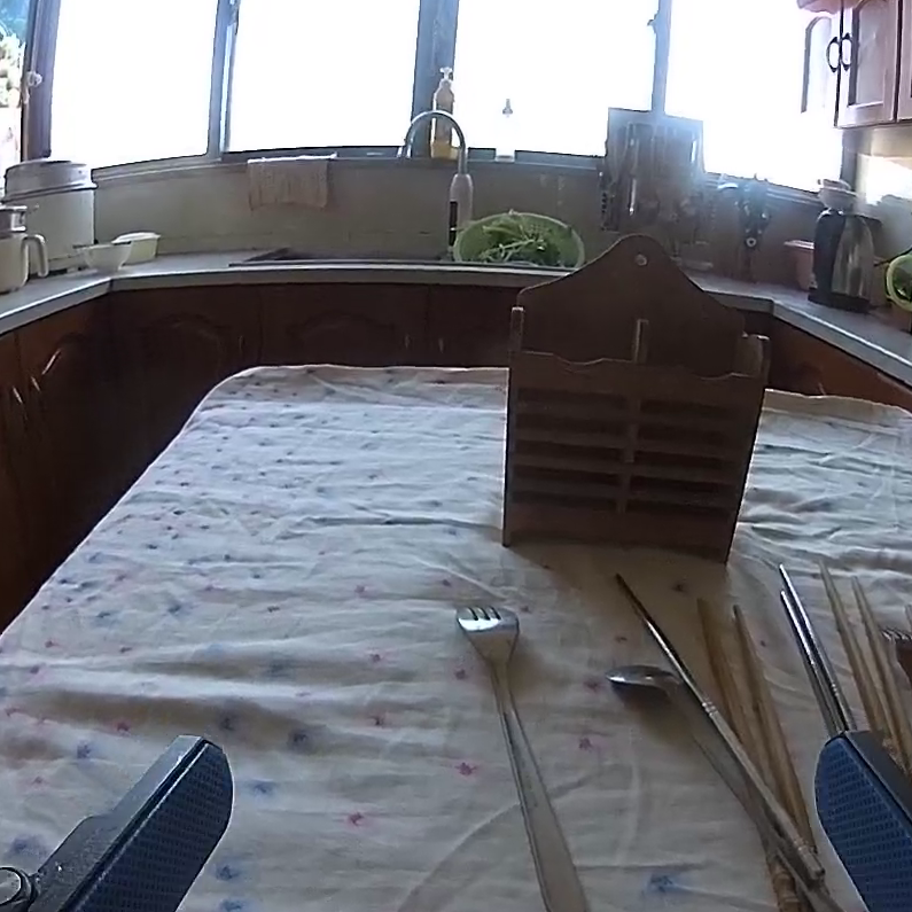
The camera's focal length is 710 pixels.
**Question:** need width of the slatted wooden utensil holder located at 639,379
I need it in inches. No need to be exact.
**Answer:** 6in.

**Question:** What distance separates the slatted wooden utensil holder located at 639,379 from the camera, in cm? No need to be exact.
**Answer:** 37cm.

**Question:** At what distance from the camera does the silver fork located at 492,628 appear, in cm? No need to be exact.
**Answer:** 32cm.

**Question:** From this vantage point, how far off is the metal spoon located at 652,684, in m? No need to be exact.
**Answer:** 0.31m.

